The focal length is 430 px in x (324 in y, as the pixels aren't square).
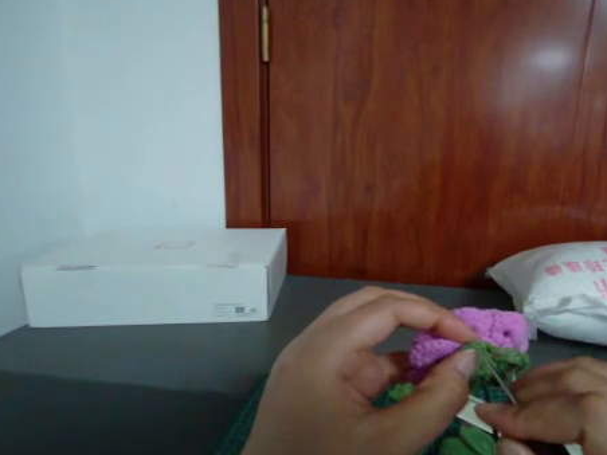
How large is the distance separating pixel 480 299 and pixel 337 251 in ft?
1.110

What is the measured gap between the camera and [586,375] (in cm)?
14.9

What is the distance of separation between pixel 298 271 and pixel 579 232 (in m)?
0.594

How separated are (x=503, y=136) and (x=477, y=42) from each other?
0.231m

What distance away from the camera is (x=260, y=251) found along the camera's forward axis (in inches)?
30.10

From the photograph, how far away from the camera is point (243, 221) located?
37.95 inches

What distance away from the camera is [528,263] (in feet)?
2.045

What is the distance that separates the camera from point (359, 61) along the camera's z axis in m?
0.755

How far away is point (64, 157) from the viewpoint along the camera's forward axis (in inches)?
39.08

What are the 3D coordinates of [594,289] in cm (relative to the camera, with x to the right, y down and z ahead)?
(37.6, 11.2, 50.4)

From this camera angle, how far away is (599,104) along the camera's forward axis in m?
0.643

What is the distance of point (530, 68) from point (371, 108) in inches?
12.10

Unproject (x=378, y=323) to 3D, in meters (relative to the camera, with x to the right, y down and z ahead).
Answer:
(0.033, 0.054, 0.188)

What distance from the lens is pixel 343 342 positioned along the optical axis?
18.2cm

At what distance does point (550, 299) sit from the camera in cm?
50.0

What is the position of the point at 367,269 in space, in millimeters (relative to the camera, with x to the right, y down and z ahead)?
(138, 118, 921)

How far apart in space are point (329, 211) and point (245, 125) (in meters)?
0.285

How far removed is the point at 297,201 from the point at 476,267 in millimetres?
414
